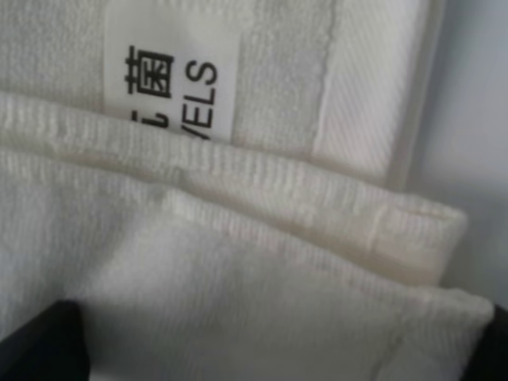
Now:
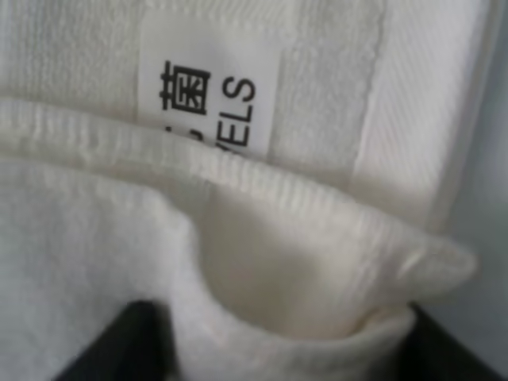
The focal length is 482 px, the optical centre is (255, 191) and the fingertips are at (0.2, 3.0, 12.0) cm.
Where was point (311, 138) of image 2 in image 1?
[272, 119]
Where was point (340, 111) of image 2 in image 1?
[299, 92]
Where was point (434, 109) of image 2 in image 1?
[385, 89]
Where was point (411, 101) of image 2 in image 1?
[364, 81]
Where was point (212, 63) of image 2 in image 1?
[175, 47]
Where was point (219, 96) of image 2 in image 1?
[183, 79]
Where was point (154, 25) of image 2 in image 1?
[118, 11]
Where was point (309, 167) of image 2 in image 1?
[272, 145]
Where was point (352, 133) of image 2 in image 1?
[311, 113]
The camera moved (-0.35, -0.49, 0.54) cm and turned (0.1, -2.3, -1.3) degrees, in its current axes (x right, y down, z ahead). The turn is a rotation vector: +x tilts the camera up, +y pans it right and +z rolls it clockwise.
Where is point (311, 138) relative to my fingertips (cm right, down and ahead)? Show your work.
Same point in image 1: (272, 119)
Lens distortion: small
Without the rotation = (272, 119) rotated by (-0.1, 2.3, 1.3) degrees = (293, 120)
Disparity in x = 293 - 311 = -18 px
Pixels from centre = 293 - 255 = 38 px
Depth = (focal length · move right - pixels from centre · move ahead) / disparity = (482 · (-0.35) - 38 · 0.54) / (-18) = (-168.7 - 20.52) / (-18) = -189.22 / (-18) = 10.5 cm
Right of the camera = (x - centre x) · depth / focal length = (311 - 255) · 10.5 / 482 = 1.2 cm
Down from the camera = (y - centre y) · depth / focal length = (138 - 191) · 10.5 / 482 = -1.2 cm
From the fingertips = (right, down, depth) - fingertips = (1.2, -1.2, 10.5) - (0.2, 3.0, 12.0) = (1.0, -4.2, -1.5) cm
Is that point where the fingertips would close? no
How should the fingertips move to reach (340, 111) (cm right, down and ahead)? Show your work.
Same point in image 1: (299, 92)
Lens distortion: small
Without the rotation = (299, 92) rotated by (-0.1, 2.3, 1.3) degrees = (321, 94)
Disparity in x = 321 - 340 = -19 px
Pixels from centre = 321 - 255 = 66 px
Depth = (focal length · move right - pixels from centre · move ahead) / disparity = (482 · (-0.35) - 66 · 0.54) / (-19) = (-168.7 - 35.64) / (-19) = -204.34 / (-19) = 10.8 cm
Right of the camera = (x - centre x) · depth / focal length = (340 - 255) · 10.8 / 482 = 1.9 cm
Down from the camera = (y - centre y) · depth / focal length = (111 - 191) · 10.8 / 482 = -1.8 cm
From the fingertips = (right, down, depth) - fingertips = (1.9, -1.8, 10.8) - (0.2, 3.0, 12.0) = (1.7, -4.8, -1.2) cm
Is that point where the fingertips would close? no
